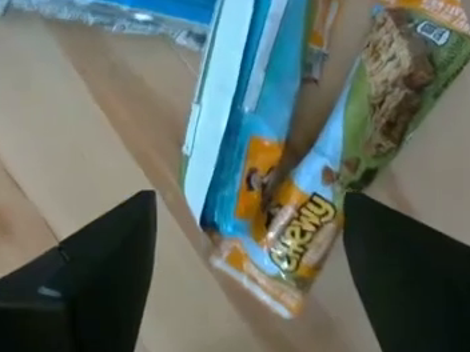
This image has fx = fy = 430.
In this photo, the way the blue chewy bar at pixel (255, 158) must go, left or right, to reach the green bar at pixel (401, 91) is right.
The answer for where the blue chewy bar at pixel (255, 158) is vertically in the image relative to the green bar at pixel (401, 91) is down.
